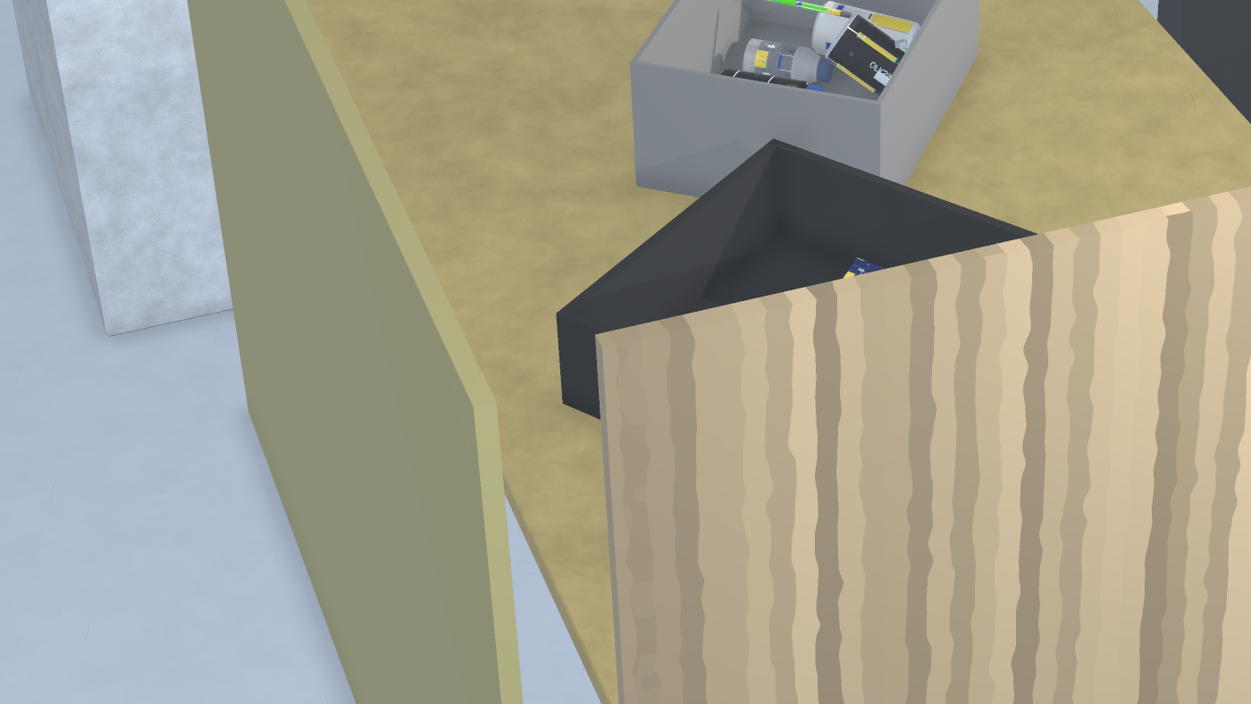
Input: i need the depth for the can at (865, 54)
(in metres) Digits only.
Output: 3.8
Input: Find the distance between the bottle at (786, 62) and the camera. (in metres) Digits only.
Output: 3.8
Input: How far into the scene is the spot at pixel (308, 347), counting from the camera (metres)? Digits only.
Output: 3.6
Input: How far away does the spot at pixel (902, 1) sit from the point where this was shot (metres)? Digits only.
Output: 3.9
